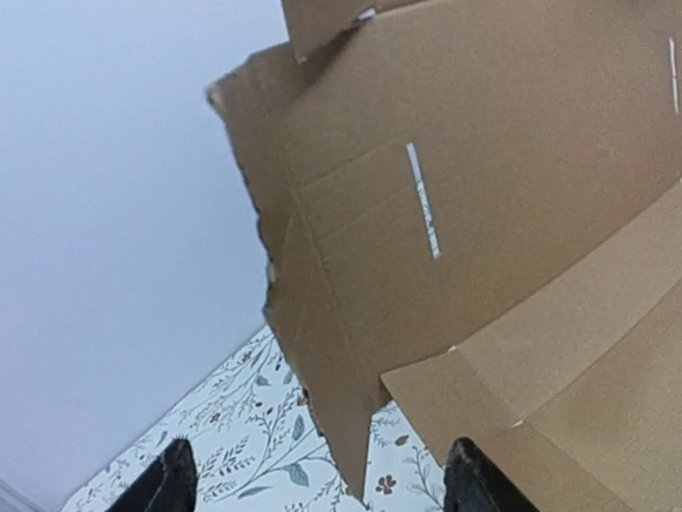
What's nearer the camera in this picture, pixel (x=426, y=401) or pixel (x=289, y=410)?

Pixel (x=426, y=401)

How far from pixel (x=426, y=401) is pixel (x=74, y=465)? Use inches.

21.8 in

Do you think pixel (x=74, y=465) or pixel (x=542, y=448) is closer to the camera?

Pixel (x=542, y=448)

